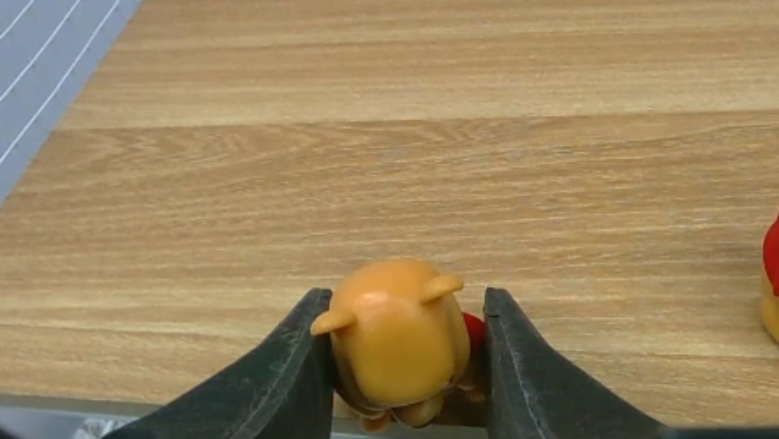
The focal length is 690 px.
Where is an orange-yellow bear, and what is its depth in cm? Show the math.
Pixel: (395, 348)
Edges: (368, 265), (437, 414)
Size in pixels = sqrt((437 - 368)^2 + (414 - 265)^2) = 164 px
True size: about 3.1 cm
Distance from the camera = focal length * true size / size in pixels = 690 * 3.1 / 164 = 13.0 cm
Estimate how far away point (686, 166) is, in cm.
18.0
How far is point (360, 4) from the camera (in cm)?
25.4
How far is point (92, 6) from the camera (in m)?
0.26
